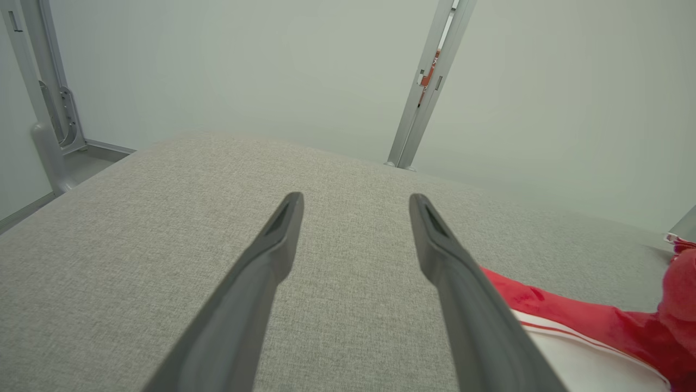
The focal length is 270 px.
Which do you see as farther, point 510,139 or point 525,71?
point 510,139

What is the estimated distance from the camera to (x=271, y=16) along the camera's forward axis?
2.033ft

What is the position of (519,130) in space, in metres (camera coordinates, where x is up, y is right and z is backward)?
(0.152, 0.465, -0.714)

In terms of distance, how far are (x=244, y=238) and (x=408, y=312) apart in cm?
16.1

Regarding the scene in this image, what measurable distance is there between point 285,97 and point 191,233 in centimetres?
55.0

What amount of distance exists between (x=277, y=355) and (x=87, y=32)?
95.9 cm

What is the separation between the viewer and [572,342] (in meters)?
0.213

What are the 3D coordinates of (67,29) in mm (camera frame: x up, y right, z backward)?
(422, -752, -657)

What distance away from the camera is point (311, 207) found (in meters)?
0.306

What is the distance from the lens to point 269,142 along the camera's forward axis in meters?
0.452

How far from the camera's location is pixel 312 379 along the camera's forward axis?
16.9 centimetres

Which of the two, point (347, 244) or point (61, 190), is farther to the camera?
point (61, 190)

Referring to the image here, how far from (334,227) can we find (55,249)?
0.242 metres

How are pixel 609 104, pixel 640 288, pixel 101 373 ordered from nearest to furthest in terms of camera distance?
pixel 101 373 → pixel 640 288 → pixel 609 104

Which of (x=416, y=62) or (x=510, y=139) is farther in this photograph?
(x=510, y=139)

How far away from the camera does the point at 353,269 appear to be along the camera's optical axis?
0.803 feet

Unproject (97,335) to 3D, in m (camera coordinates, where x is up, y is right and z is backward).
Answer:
(-0.097, -0.163, -0.162)

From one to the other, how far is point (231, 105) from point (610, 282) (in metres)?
0.846

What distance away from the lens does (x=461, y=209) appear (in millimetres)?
376

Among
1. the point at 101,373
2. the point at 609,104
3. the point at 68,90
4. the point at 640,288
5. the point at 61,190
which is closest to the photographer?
the point at 101,373

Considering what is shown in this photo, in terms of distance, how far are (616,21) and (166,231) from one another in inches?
37.46

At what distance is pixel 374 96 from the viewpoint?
0.698 m

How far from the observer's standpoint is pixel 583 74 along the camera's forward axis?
632mm
